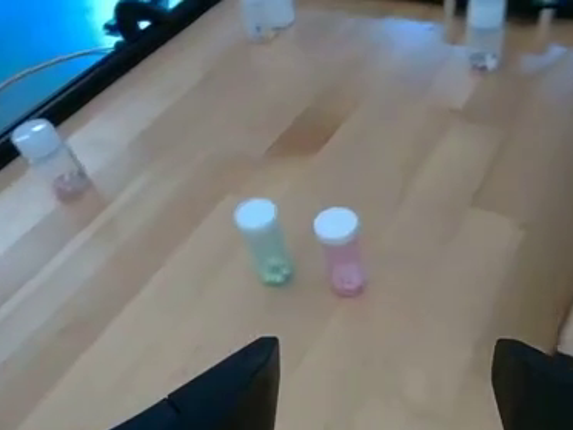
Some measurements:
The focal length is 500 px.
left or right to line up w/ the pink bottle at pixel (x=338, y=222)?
Going by the photo, left.
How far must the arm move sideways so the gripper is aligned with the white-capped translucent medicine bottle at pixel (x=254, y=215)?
Maybe 0.064 metres left.
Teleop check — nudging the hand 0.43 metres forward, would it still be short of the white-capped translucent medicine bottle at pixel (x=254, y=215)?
No.
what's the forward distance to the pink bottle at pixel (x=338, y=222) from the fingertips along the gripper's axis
0.198 metres more.
